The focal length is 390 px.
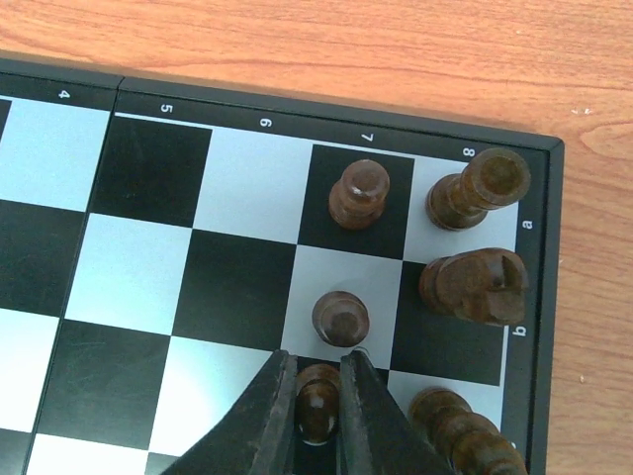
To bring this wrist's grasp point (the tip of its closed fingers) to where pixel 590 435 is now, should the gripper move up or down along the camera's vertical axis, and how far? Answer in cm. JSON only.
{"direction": "down", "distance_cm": 3.0}

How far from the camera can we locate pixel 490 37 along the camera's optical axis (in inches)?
5.61

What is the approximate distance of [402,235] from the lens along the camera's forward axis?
11.5 centimetres

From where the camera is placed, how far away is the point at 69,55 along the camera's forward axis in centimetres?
14.1

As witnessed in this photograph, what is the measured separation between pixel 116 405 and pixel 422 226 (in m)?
0.102

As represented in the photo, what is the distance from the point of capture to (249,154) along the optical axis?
11.9 centimetres

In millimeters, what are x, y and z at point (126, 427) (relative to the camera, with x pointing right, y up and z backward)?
(-53, -53, -107)

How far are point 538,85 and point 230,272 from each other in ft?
0.418

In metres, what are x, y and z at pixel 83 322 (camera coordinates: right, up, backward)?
(-0.067, -0.025, -0.111)

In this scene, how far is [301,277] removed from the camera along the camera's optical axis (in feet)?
0.372

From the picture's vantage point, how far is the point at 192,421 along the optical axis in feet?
0.352

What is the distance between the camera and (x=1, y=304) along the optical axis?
11.2 cm

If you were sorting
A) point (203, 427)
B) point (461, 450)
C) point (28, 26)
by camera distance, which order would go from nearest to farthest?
point (461, 450) → point (203, 427) → point (28, 26)

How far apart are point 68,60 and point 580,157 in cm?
18.8

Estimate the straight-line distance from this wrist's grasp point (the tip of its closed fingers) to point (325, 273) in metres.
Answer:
0.029

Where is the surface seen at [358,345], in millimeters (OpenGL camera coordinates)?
(12, -31, -111)

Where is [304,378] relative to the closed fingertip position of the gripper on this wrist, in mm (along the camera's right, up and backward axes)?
(-4, -3, -5)

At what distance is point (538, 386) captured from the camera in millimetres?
109

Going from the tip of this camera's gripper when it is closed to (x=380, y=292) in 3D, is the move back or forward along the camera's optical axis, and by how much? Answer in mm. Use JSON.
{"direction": "forward", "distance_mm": 18}

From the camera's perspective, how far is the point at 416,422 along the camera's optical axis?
4.01 inches

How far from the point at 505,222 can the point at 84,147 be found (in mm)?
131

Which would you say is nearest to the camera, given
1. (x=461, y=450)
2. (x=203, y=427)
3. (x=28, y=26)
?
(x=461, y=450)

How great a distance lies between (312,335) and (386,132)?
6.6 centimetres

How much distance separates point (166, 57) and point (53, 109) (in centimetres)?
4.3

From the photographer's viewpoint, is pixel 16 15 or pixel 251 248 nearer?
pixel 251 248

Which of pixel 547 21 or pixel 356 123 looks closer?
pixel 356 123

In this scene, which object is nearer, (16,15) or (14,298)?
(14,298)
